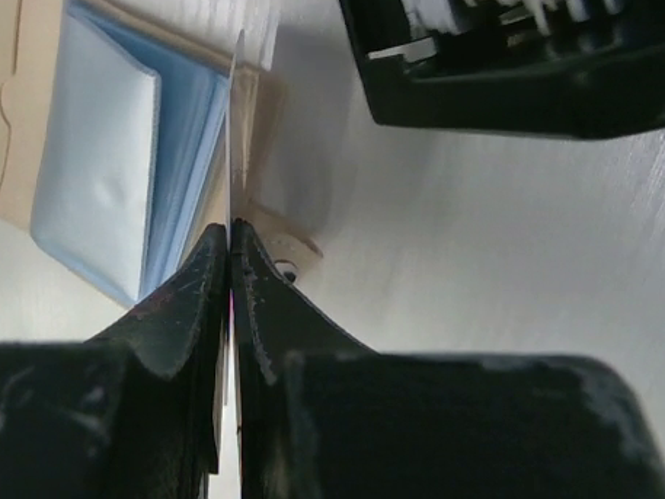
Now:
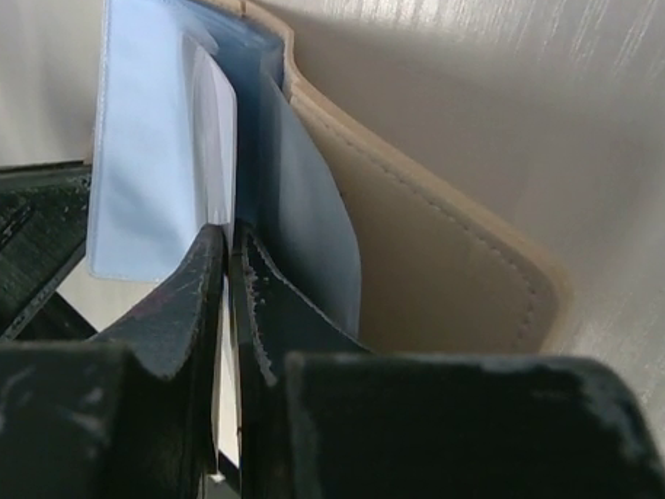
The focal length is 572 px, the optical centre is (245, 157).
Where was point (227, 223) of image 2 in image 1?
moved
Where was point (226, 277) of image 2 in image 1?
on the gripper
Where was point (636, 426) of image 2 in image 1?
on the gripper
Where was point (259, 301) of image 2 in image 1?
on the gripper
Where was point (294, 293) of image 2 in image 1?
on the gripper
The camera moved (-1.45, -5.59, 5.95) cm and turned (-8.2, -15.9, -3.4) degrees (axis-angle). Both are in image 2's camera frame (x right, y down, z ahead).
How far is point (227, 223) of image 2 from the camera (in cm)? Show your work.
Same point in image 1: it moved, so can't triangulate
Depth by eye ≈ 14.1 cm
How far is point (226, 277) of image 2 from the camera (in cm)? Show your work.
Same point in image 1: it moves with the camera, so can't triangulate
Depth by eye ≈ 11.4 cm
